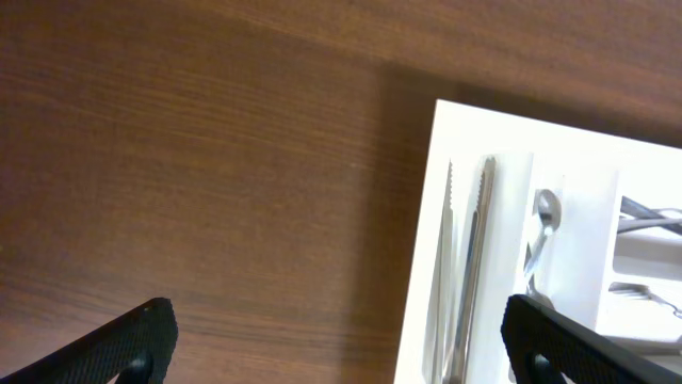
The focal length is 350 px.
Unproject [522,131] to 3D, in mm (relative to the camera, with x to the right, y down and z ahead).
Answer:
(146, -50, 279)

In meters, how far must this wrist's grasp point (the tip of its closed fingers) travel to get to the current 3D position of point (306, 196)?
0.213

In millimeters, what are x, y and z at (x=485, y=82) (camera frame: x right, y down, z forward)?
(136, -105, 326)

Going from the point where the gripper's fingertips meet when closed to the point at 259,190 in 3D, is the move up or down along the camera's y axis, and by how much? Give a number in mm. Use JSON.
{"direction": "up", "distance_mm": 36}

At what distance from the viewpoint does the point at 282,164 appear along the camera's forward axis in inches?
11.82

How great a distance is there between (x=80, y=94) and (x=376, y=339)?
0.325 metres

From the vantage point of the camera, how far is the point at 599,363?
2.42 inches

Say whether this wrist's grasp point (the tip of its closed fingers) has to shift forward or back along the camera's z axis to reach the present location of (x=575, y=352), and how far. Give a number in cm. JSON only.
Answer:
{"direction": "back", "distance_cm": 2.8}

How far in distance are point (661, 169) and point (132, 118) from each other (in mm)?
451

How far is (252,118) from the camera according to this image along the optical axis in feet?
0.969

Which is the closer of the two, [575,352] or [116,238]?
[575,352]

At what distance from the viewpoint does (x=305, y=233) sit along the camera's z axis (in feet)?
0.998

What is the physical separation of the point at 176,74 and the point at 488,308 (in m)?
0.333

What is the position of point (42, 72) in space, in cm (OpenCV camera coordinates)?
(-23.7, -9.6, 27.1)

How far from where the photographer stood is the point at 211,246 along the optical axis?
0.958ft

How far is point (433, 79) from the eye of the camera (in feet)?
1.047

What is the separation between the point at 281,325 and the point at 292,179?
0.128 m

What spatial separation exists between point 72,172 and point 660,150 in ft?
1.617

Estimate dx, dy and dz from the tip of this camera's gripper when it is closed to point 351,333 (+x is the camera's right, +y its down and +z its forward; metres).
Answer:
(0.009, 0.093, 0.216)

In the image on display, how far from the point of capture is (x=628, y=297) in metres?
0.348

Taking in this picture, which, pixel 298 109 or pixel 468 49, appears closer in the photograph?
pixel 298 109

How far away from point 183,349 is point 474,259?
0.269 m

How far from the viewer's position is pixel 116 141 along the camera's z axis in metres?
0.280

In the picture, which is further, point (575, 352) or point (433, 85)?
point (433, 85)

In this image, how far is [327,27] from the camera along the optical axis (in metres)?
0.304
